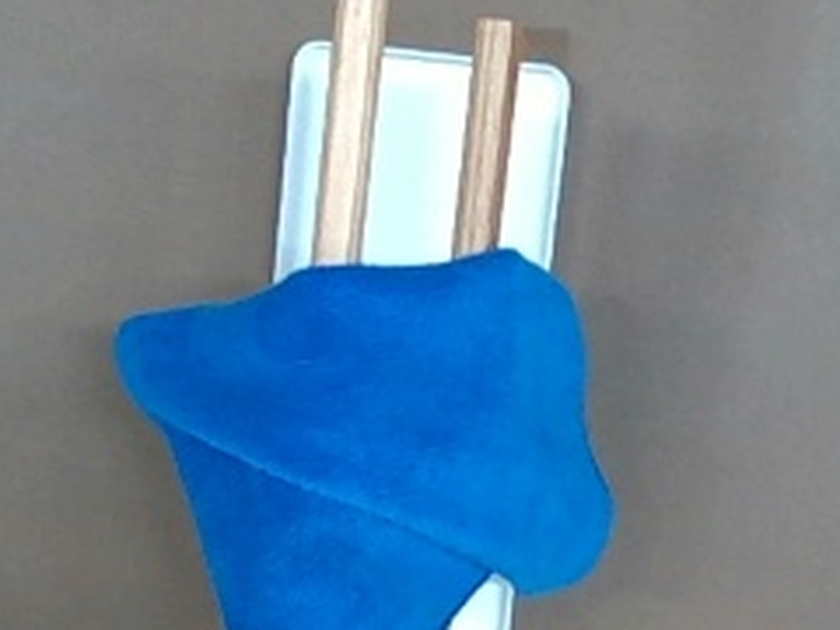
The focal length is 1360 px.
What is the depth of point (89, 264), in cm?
53.3
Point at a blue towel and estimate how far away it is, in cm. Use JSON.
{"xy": [376, 435], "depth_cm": 39.9}
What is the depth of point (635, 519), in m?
0.547
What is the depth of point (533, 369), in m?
0.442
